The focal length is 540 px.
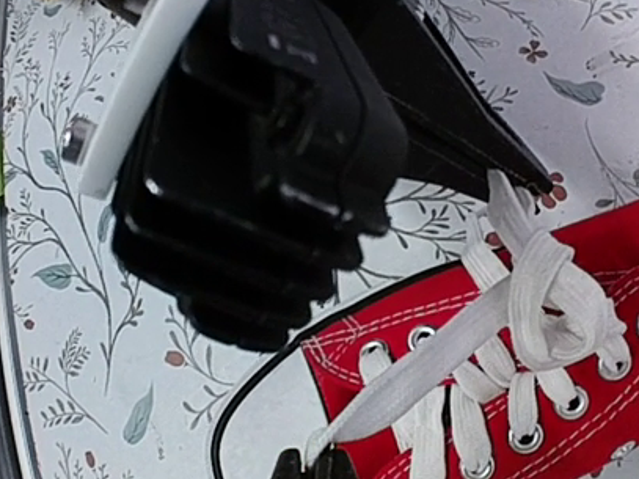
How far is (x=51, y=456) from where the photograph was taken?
23.7 cm

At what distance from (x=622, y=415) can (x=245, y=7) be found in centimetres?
13.6

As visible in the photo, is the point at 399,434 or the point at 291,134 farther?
the point at 399,434

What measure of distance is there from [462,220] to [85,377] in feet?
0.63

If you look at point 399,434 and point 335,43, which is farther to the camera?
point 399,434

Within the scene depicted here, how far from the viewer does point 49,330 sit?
26.2 centimetres

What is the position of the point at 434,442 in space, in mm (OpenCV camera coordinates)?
(32, 57, 142)

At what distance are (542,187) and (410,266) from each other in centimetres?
7.6

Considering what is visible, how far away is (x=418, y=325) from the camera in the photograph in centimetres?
15.8

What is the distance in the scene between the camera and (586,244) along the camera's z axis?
0.475ft

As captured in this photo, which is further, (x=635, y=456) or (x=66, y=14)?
(x=66, y=14)

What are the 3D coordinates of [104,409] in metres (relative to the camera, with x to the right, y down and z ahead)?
(-0.102, 0.083, 0.235)

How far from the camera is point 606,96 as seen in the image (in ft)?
0.66

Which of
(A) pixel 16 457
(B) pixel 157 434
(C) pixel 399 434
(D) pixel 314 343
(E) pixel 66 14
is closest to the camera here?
(C) pixel 399 434

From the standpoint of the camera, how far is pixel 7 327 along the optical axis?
276 mm

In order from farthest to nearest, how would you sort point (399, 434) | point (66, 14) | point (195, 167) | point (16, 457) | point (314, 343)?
point (66, 14)
point (16, 457)
point (314, 343)
point (399, 434)
point (195, 167)

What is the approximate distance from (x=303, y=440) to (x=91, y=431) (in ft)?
0.44

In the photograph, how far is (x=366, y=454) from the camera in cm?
15.2

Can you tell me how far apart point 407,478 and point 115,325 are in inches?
6.52

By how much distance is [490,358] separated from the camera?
0.14 m

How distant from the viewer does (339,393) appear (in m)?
0.16

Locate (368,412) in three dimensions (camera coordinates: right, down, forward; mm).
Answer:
(10, 35, 103)

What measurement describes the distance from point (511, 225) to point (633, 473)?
0.11 metres
